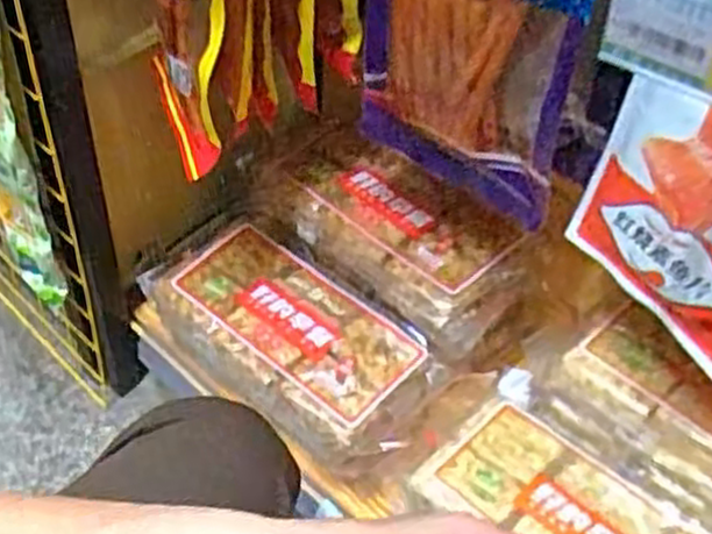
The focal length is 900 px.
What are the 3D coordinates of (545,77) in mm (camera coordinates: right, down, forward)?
(120, -124, 622)

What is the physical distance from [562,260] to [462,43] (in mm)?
272

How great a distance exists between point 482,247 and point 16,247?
17.31 inches

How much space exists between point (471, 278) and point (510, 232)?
2.75 inches

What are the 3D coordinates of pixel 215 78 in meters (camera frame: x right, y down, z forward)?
(-0.111, -0.148, 0.698)

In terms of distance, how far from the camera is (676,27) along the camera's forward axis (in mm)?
379

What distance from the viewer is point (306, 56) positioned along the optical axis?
0.734 m

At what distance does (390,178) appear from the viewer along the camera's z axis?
2.977 ft

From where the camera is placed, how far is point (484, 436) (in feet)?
2.593

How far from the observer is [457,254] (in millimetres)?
858

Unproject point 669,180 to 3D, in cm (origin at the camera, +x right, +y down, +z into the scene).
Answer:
(18.8, -5.3, 60.0)

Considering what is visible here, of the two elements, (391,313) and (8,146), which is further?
(391,313)

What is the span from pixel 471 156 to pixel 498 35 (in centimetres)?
10.6

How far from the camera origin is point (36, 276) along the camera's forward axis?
0.843m

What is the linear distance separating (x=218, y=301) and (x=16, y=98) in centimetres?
28.2

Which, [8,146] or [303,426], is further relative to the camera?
[303,426]

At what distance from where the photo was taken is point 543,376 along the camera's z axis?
0.817 metres

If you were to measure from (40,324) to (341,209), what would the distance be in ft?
1.479

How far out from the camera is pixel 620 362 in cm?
79.9

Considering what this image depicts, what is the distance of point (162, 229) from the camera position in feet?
3.280
